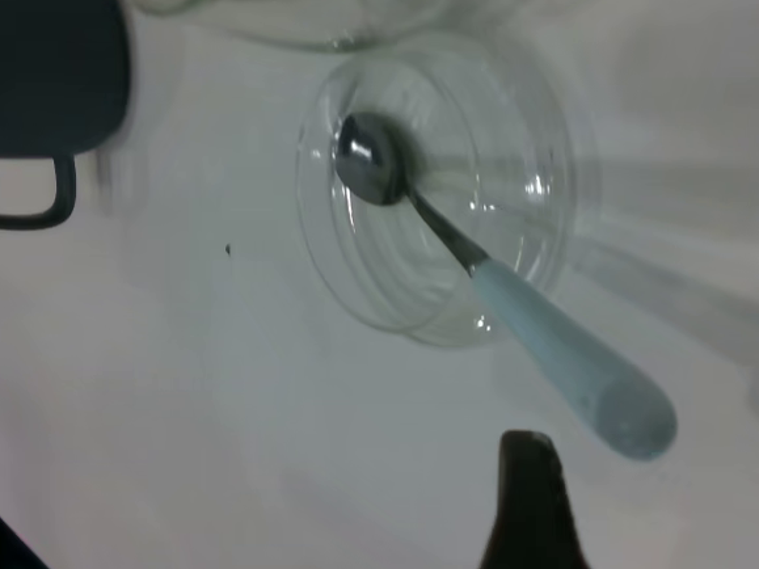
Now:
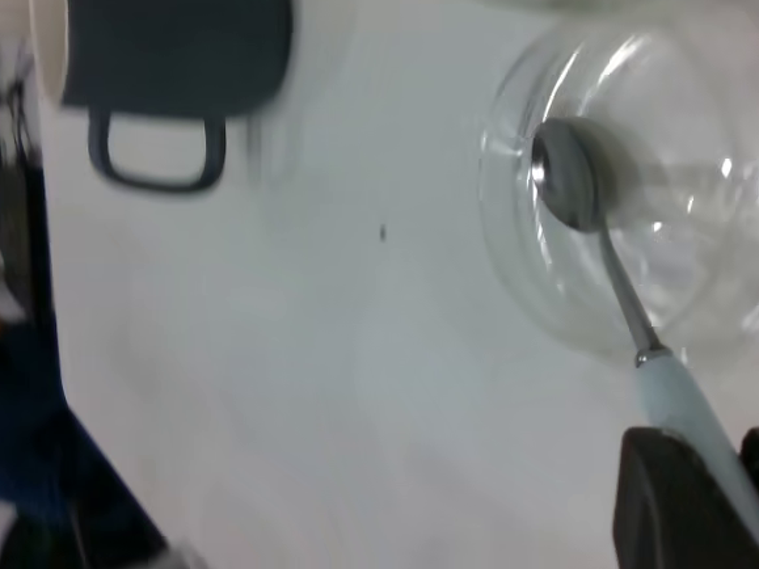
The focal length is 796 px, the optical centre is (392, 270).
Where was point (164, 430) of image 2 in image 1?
[43, 465]
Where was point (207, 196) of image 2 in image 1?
[63, 226]
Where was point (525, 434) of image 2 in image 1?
[361, 405]
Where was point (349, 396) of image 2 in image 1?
[214, 399]
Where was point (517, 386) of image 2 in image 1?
[351, 364]
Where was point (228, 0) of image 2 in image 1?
[64, 44]
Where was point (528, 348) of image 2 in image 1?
[357, 330]
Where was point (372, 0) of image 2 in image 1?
[197, 39]
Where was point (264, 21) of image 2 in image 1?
[100, 61]
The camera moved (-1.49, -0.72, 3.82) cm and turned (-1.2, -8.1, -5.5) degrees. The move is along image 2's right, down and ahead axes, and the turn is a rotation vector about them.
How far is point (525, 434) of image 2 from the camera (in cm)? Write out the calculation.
Same point in image 1: (361, 405)
Lens distortion: small
With the camera's turn undone = (361, 405) rotated by (1.2, 8.1, 5.5) degrees = (462, 390)
Shift in x = 462 - 525 = -63 px
Pixels from centre = 462 - 392 = 70 px
Depth = (focal length × move right - pixels from centre × move ahead) / shift = (796 × (-1.49) - 70 × 3.82) / (-63) = (-1186.04 - 267.4) / (-63) = -1453.44 / (-63) = 23.1 cm
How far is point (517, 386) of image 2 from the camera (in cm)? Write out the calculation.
Same point in image 1: (351, 364)
Lens distortion: small
With the camera's turn undone = (351, 364) rotated by (1.2, 8.1, 5.5) degrees = (456, 348)
Shift in x = 456 - 517 = -61 px
Pixels from centre = 456 - 392 = 64 px
Depth = (focal length × move right - pixels from centre × move ahead) / shift = (796 × (-1.49) - 64 × 3.82) / (-61) = (-1186.04 - 244.48) / (-61) = -1430.52 / (-61) = 23.5 cm
